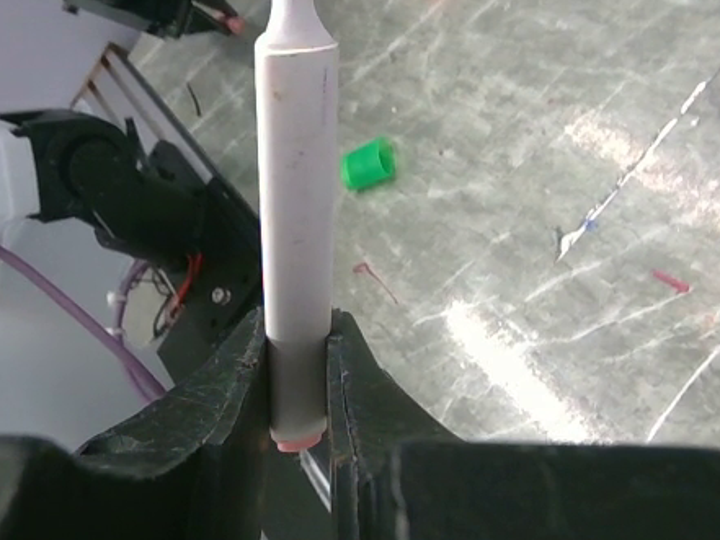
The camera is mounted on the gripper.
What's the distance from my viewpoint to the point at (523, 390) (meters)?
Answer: Around 0.315 meters.
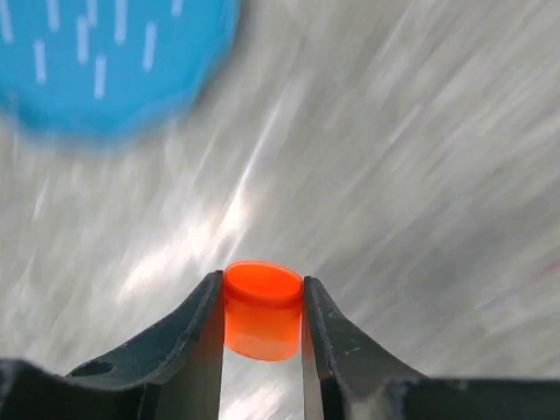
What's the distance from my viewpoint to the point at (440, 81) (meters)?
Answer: Around 0.287 meters.
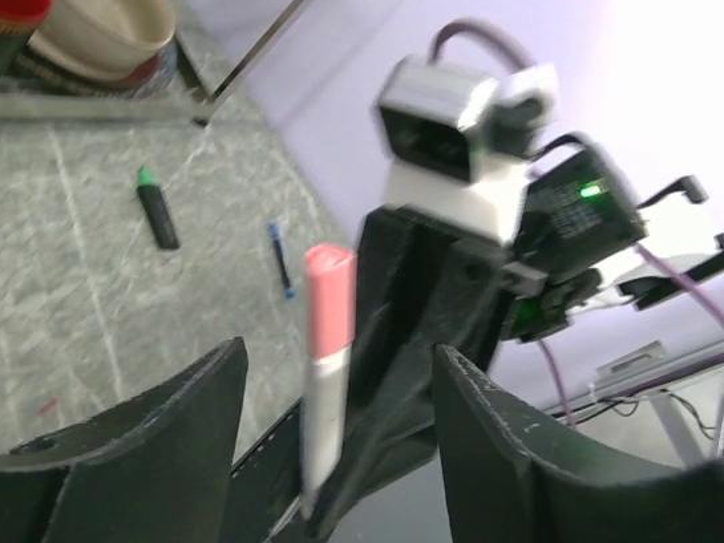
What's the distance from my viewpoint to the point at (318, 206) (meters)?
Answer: Around 0.836 meters.
